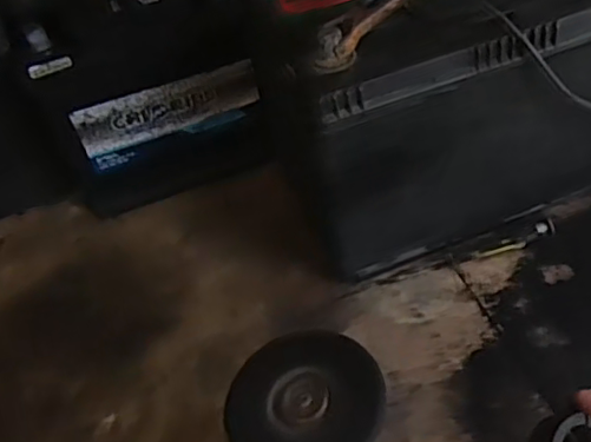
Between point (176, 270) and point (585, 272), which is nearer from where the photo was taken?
point (585, 272)

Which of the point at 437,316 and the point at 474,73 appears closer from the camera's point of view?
the point at 474,73

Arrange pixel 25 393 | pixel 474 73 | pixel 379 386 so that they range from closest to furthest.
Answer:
pixel 379 386
pixel 474 73
pixel 25 393

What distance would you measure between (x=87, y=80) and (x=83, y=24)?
0.047m

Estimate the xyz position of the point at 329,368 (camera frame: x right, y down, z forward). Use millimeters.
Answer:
(21, 91, 434)

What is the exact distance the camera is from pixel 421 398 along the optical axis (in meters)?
0.521

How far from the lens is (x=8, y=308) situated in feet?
2.113

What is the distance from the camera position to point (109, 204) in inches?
27.55

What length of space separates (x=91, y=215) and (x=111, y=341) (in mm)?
156

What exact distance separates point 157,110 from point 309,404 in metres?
0.333

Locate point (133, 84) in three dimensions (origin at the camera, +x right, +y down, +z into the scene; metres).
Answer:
(-0.140, -0.120, 0.624)

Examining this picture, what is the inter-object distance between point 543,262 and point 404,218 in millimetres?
129

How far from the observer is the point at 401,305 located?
58.3 cm

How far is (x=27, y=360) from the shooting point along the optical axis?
60.6 centimetres

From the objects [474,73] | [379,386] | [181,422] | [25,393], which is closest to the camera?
[379,386]

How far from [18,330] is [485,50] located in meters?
0.452

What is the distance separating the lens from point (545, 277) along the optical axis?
1.884 ft

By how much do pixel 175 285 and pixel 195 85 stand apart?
0.181 meters

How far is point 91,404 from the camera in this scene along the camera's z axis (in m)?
0.564

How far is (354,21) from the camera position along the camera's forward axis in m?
0.471

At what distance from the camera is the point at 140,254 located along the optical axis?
662mm

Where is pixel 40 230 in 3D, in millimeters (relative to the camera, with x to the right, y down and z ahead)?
(-245, 9, 702)

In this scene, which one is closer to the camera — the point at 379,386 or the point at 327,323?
the point at 379,386
